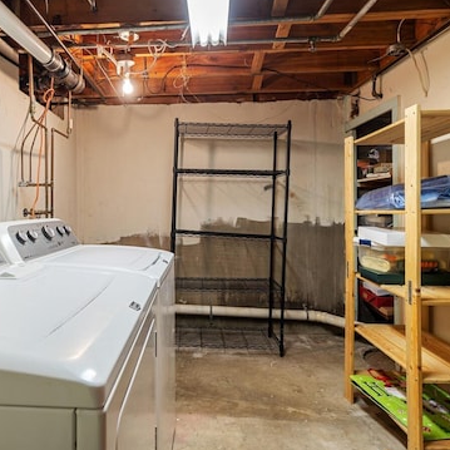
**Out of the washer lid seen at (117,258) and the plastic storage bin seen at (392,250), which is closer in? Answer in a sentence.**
In this photo, of the washer lid seen at (117,258) and the plastic storage bin seen at (392,250), the one closer to the camera is the washer lid.

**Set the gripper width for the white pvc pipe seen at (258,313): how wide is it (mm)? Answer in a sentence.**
The physical width of the white pvc pipe seen at (258,313) comes out to 75 millimetres.

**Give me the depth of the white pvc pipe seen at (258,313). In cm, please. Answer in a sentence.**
Along the camera's viewing axis, the white pvc pipe seen at (258,313) is 309.1 centimetres out.

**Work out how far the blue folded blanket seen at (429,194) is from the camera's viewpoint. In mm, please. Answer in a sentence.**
The z-distance from the camera to the blue folded blanket seen at (429,194) is 1812 millimetres.

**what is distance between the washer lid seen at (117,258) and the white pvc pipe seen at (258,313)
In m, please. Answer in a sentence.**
The distance of the washer lid seen at (117,258) from the white pvc pipe seen at (258,313) is about 1.880 metres.

